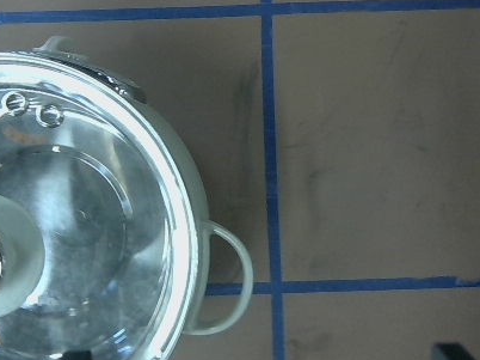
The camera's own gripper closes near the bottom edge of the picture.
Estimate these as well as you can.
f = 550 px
Operator: Specify the displacement of the fingertips to the lid, resolved along the gripper's left-right, up-down and forward-back axes. (Unit: m)
Robot: left: 0.124 / up: 0.006 / forward: 0.145
